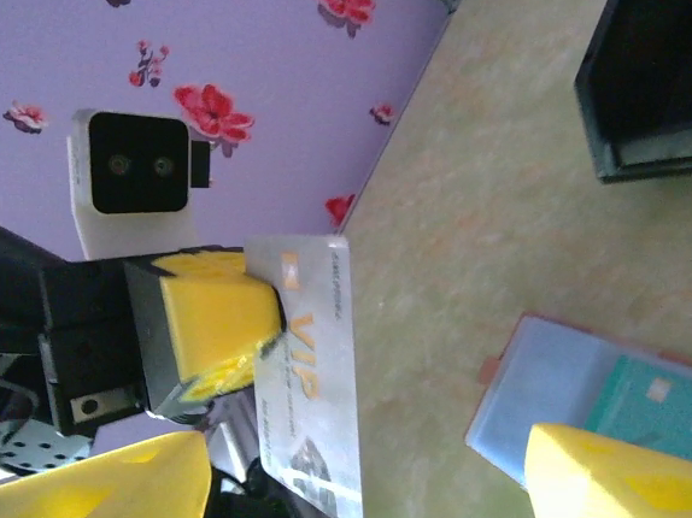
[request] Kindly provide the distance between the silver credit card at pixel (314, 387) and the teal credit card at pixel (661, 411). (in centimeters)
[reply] Looks like 18.8 cm.
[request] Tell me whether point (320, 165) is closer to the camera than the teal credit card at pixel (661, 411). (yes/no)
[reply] no
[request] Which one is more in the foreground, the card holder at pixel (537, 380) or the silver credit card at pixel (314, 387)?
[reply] The nearer one is the silver credit card.
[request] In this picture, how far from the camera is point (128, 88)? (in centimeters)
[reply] Looks like 64.6 cm.
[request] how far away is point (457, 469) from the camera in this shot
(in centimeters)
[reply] Around 32.5 cm.
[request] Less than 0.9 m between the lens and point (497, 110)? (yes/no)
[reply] yes
